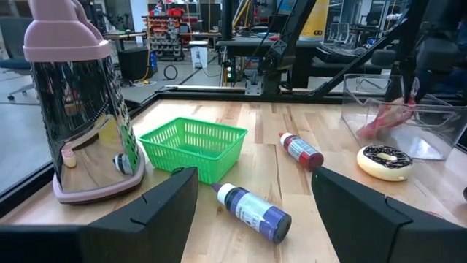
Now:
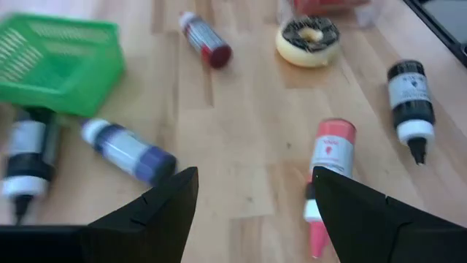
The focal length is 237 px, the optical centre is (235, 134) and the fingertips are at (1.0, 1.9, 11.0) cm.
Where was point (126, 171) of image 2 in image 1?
[250, 223]
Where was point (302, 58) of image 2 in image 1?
[382, 171]
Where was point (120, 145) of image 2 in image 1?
[248, 201]
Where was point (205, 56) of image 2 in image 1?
[303, 160]
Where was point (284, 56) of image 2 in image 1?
[365, 169]
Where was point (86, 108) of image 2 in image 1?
[215, 178]
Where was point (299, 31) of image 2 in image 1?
[376, 153]
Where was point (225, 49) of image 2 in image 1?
[319, 156]
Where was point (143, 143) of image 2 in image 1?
[265, 203]
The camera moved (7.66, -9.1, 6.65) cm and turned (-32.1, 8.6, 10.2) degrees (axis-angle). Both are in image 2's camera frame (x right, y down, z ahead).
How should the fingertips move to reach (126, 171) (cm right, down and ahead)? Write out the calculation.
Same point in image 1: (250, 223)
Lens distortion: small
With the camera's turn undone = (250, 223) rotated by (32.1, -8.6, -10.2) degrees = (217, 85)
Shift in x = 217 - 126 = 91 px
Pixels from centre = 217 - 235 = -18 px
Depth = (focal length * move right - pixels from centre * move ahead) / shift = (237 * 7.66 - (-18) * 6.65) / 91 = (1815.42 - (-119.7)) / 91 = 1935.12 / 91 = 21.3 cm
Right of the camera = (x - centre x) * depth / focal length = (126 - 235) * 21.3 / 237 = -9.8 cm
Down from the camera = (y - centre y) * depth / focal length = (171 - 134) * 21.3 / 237 = 3.3 cm
Offset = (right, down, depth) - fingertips = (-9.8, 3.3, 21.3) - (1.0, 1.9, 11.0) = (-10.8, 1.4, 10.3) cm
Between the fingers? no
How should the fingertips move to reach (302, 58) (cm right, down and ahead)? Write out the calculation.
Same point in image 1: (382, 171)
Lens distortion: small
With the camera's turn undone = (382, 171) rotated by (32.1, -8.6, -10.2) degrees = (340, 10)
Shift in y = 10 - 58 = -48 px
Pixels from centre = 10 - 134 = -124 px
Depth = (focal length * move down - pixels from centre * move ahead) / shift = (237 * (-9.1) - (-124) * 6.65) / (-48) = (-2156.7 - (-824.6)) / (-48) = -1332.1 / (-48) = 27.8 cm
Right of the camera = (x - centre x) * depth / focal length = (302 - 235) * 27.8 / 237 = 7.9 cm
Down from the camera = (y - centre y) * depth / focal length = (58 - 134) * 27.8 / 237 = -8.9 cm
Offset = (right, down, depth) - fingertips = (7.9, -8.9, 27.8) - (1.0, 1.9, 11.0) = (6.9, -10.8, 16.8) cm
Between the fingers? no
